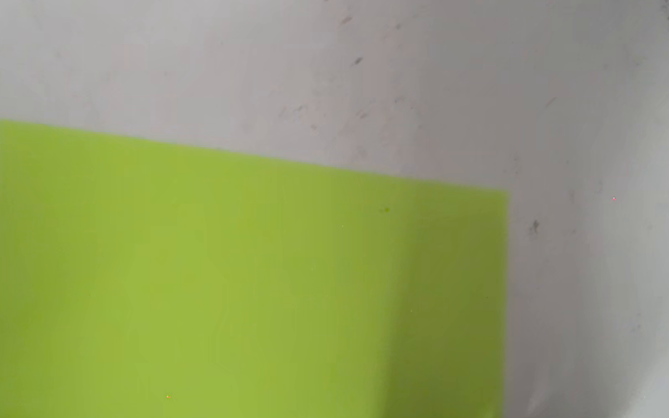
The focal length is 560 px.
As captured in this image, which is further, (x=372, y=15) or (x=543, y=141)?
(x=543, y=141)

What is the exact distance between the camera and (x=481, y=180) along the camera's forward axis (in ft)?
0.477

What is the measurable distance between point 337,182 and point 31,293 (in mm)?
64

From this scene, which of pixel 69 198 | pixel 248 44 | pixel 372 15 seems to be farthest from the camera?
pixel 372 15

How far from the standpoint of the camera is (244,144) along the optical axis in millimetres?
106

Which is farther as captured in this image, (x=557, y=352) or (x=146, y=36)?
(x=557, y=352)

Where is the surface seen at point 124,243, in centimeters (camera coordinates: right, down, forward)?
(-3.6, 0.5, 9.0)

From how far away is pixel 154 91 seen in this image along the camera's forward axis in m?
0.095

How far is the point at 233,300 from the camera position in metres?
0.103

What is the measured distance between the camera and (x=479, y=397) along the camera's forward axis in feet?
0.465

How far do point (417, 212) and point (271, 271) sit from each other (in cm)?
3.9

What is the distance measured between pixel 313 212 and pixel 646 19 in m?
0.124

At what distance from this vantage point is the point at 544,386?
15.5 centimetres

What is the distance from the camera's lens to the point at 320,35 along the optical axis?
118 mm

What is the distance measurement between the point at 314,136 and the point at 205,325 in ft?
0.135

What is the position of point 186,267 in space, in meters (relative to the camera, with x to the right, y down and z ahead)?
(-0.027, 0.010, 0.098)

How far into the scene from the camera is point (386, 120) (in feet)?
0.421

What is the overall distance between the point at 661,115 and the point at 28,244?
17.8 centimetres

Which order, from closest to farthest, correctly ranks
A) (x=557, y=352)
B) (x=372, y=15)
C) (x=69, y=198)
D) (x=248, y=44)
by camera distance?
(x=69, y=198), (x=248, y=44), (x=372, y=15), (x=557, y=352)

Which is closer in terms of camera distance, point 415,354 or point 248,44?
point 248,44

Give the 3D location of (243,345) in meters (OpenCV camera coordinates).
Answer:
(-0.017, 0.024, 0.104)

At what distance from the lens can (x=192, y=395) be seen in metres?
0.098

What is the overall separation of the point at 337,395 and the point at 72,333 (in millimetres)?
57
